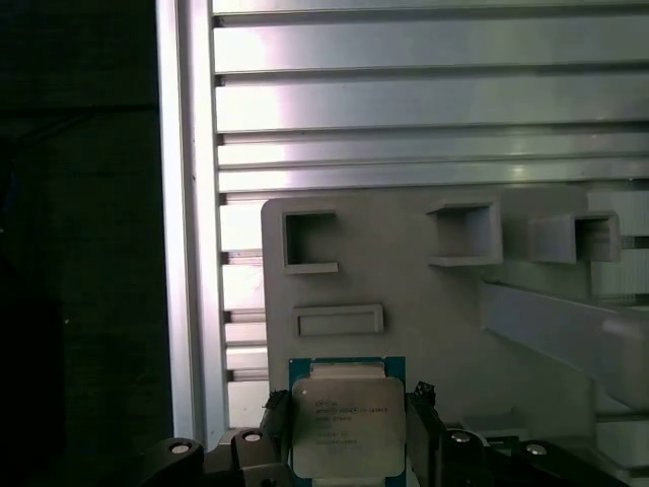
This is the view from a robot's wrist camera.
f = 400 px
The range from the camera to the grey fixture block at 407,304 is 10.4 inches.
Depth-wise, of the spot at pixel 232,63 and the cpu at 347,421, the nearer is the cpu at 347,421.
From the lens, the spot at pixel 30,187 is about 43.6 inches away.
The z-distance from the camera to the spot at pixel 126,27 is 43.1 inches.
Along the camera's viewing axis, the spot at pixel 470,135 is 10.7 inches out.
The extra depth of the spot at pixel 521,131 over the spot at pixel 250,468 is 6.9 inches.
